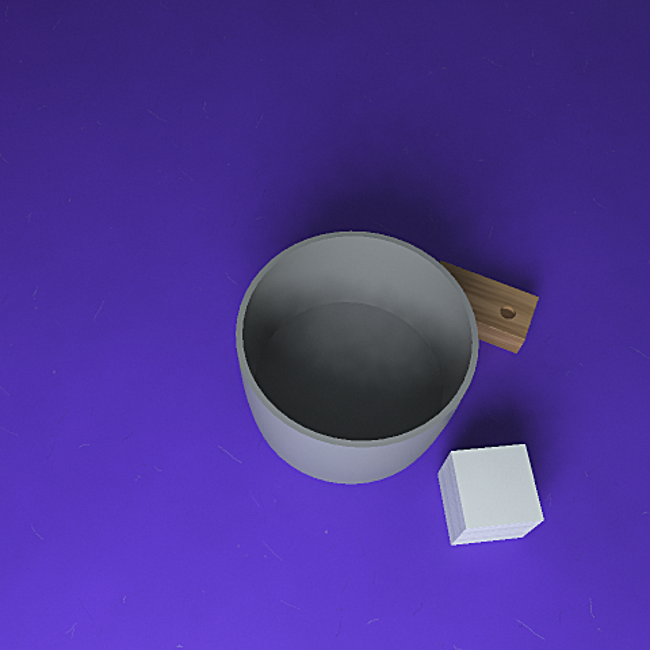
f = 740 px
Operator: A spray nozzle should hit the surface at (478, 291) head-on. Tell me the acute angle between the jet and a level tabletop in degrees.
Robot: 90 deg
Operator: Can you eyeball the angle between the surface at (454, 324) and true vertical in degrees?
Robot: 1 deg
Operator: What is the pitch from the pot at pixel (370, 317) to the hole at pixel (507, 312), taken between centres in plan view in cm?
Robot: 10 cm
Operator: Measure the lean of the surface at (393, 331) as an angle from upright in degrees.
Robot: 90 deg
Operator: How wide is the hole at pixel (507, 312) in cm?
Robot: 1 cm
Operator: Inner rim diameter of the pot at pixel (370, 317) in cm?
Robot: 11 cm
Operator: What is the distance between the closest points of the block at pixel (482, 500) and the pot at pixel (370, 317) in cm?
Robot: 1 cm
